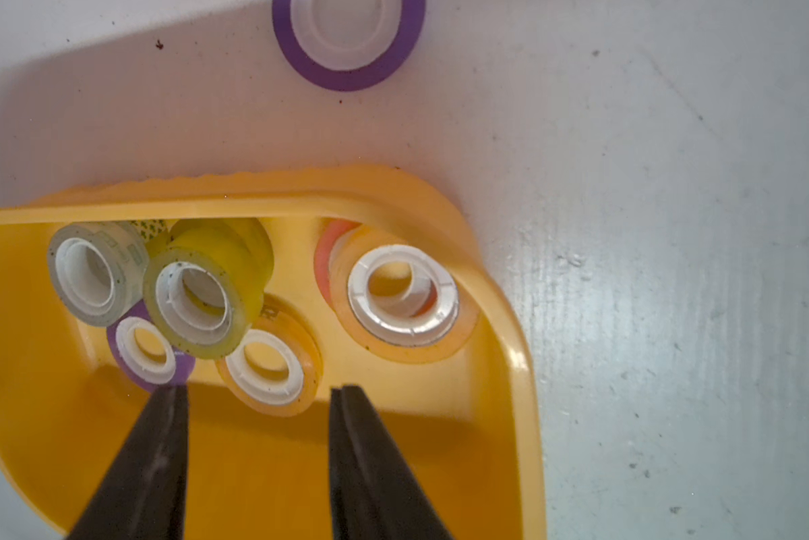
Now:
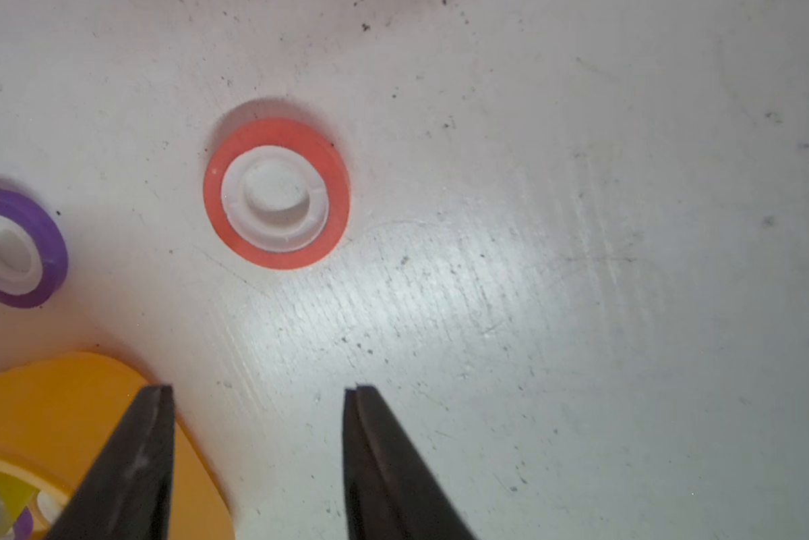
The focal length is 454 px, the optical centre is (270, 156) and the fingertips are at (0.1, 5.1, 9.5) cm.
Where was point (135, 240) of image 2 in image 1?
[543, 27]
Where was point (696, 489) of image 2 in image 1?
out of view
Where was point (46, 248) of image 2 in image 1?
[407, 12]
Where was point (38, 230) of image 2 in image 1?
out of view
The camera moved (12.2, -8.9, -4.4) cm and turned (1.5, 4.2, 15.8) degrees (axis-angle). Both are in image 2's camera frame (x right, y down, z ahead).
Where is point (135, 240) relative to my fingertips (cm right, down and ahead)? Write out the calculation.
In image 1: (543, 27)
Lens distortion: small
Without the rotation = (543, 27) rotated by (-1.5, -4.2, -15.8) degrees = (457, -18)
Parallax in x = 457 - 135 = 322 px
Pixels from centre = 457 - 270 = 187 px
Depth = (focal length * move right - pixels from centre * move ahead) / parallax = (454 * 12.2 - 187 * (-4.4)) / 322 = (5538.8 - (-822.8)) / 322 = 6361.6 / 322 = 19.8 cm
Right of the camera: about -5.9 cm
Down from the camera: about 3.4 cm
From the fingertips = (right, down, depth) - fingertips = (-5.9, 3.4, 19.8) - (0.1, 5.1, 9.5) = (-6.0, -1.7, 10.3) cm
Between the fingers? no
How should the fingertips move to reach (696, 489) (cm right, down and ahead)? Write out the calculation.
In image 1: out of view, so can't triangulate
Estimated depth: about 17.1 cm
Right of the camera: about 16.1 cm
Down from the camera: about 11.7 cm
From the fingertips = (right, down, depth) - fingertips = (16.1, 11.7, 17.1) - (0.1, 5.1, 9.5) = (16.0, 6.6, 7.6) cm
Between the fingers? no
